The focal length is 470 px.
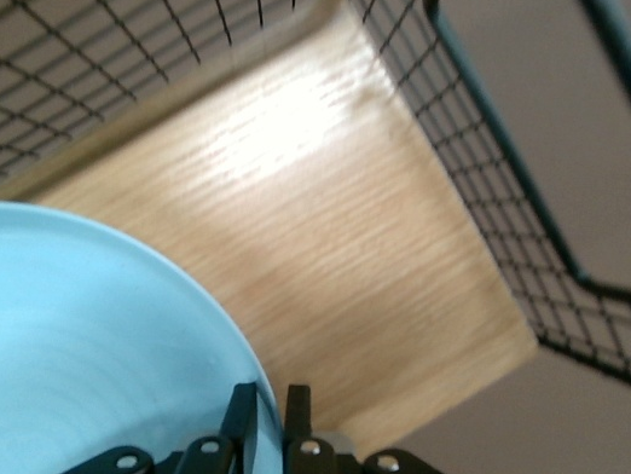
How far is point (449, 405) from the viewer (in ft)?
0.561

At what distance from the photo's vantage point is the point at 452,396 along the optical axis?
0.561 ft

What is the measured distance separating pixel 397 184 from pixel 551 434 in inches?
11.17

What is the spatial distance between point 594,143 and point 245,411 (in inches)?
12.71

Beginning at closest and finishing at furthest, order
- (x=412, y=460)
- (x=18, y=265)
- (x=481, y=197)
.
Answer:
(x=412, y=460)
(x=18, y=265)
(x=481, y=197)

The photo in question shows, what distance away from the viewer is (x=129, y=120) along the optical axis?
16.2 centimetres

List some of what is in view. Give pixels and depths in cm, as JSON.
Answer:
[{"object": "plate", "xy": [62, 352], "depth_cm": 15.3}]

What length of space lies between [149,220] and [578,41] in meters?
0.329

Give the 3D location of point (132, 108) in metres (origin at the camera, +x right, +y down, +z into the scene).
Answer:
(-0.064, -0.045, 0.162)

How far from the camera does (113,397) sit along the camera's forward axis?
0.505 feet

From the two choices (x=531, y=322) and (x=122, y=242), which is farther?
(x=531, y=322)

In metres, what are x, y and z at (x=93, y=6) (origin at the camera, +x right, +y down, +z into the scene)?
(-0.051, -0.053, 0.107)

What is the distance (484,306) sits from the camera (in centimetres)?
17.1

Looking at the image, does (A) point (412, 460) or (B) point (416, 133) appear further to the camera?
(B) point (416, 133)

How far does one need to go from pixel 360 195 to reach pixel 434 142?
0.033 meters

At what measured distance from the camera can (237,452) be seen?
0.124 m

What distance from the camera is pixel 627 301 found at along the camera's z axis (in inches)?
4.55

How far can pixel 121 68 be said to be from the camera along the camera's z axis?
140 millimetres
